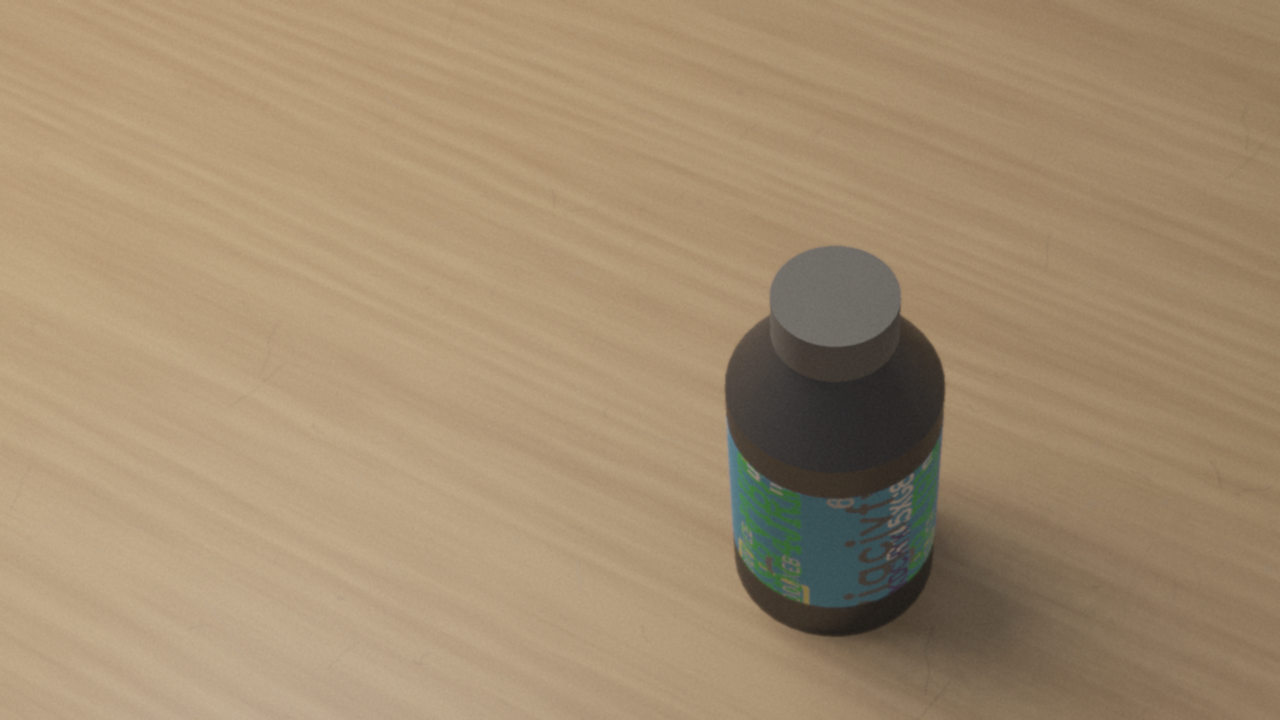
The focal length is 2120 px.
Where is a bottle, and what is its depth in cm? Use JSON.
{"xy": [834, 447], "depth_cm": 49.2}
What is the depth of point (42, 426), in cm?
61.3
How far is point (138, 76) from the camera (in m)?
0.701
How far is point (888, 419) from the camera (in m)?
0.492
